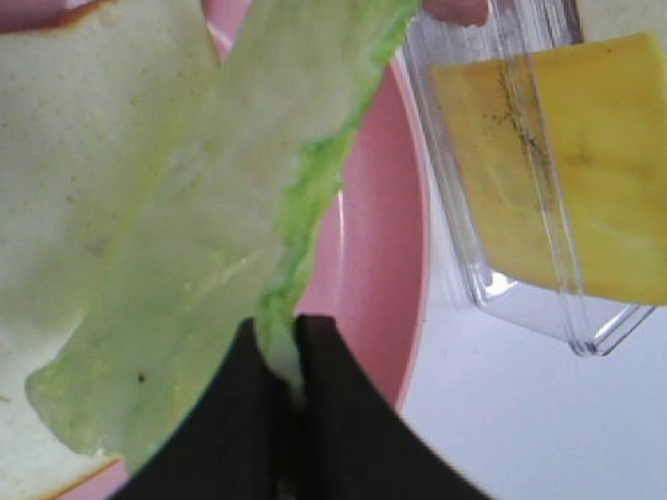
[request] Please tell me the depth of pixel 116,205 as seen from the camera. I need it in metres. Roughly is fine. Just the number.
[reply] 0.16
[request] Depth comparison between pixel 320,340 and pixel 26,164: which is farther?
[reply] pixel 26,164
[request] camera-to-pixel 544,481 minus camera-to-pixel 632,183, in metres? Roughly is fine. Just the number.
[reply] 0.11
[request] pixel 308,346 or pixel 54,61 nearer to camera
[reply] pixel 308,346
[request] Pixel 54,61 is how far from pixel 320,340, in metres? Roughly is fine. Just the number.
[reply] 0.09
[request] How far does pixel 116,205 sit from pixel 308,346, in metres? Roughly is fine. Just the number.
[reply] 0.08
